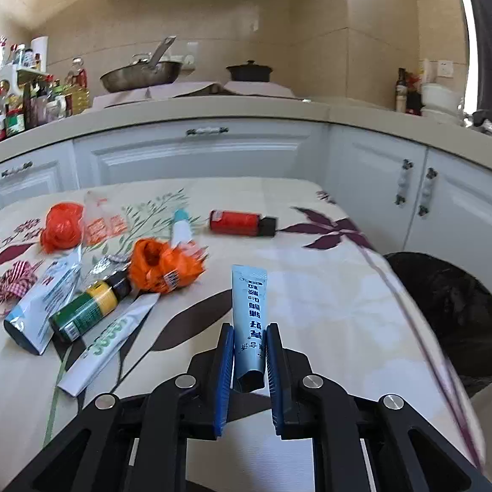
Which side, right or left, should the arm veer to deliberately nudge the round black trash bin located at (470, 331)? Answer: Right
To turn away from the round black trash bin located at (470, 331), should the wrist camera pan right or left? Answer: Left
Where would you grab the orange plastic bag located at (161, 268), its right or left side, to pull it in toward the middle of the image? Answer: Right
